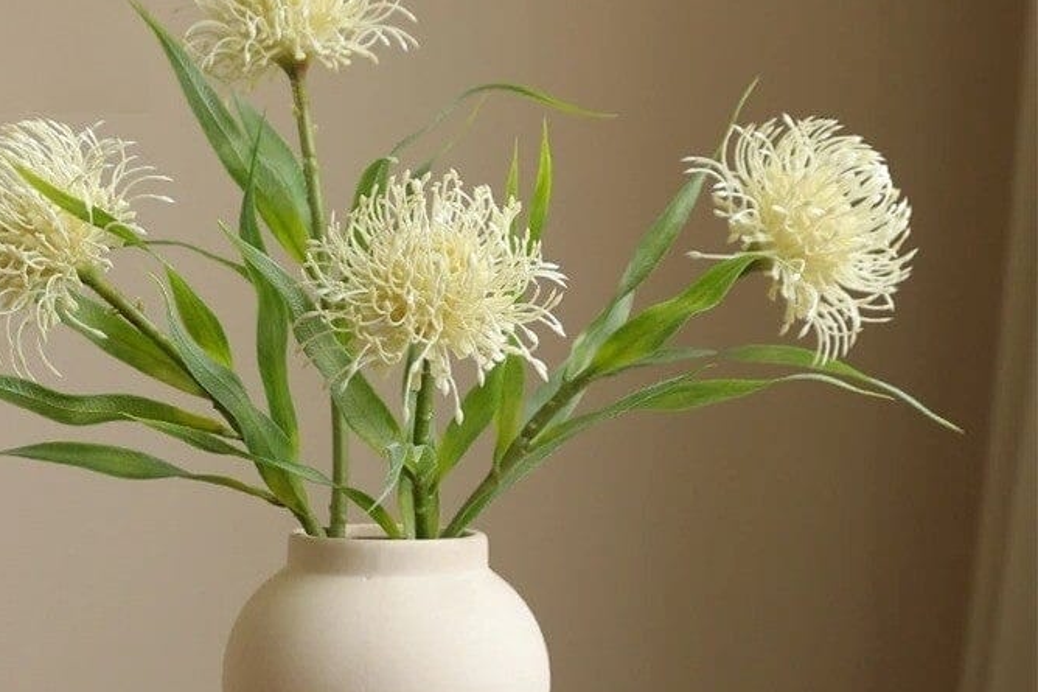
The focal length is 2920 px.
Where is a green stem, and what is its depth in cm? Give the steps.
Pixel: (320, 230)
Endpoints: (302, 62), (344, 534)
Size in the image = sqrt((344 - 302)^2 + (534 - 62)^2) = 474 px
True size ≈ 17.9 cm
Depth = focal length * true size / size in the image = 2920 * 17.9 / 474 = 110.3 cm
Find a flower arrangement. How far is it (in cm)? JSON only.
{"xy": [387, 265], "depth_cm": 101.7}
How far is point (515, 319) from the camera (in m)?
1.033
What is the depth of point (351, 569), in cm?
107.1
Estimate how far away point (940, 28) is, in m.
1.660
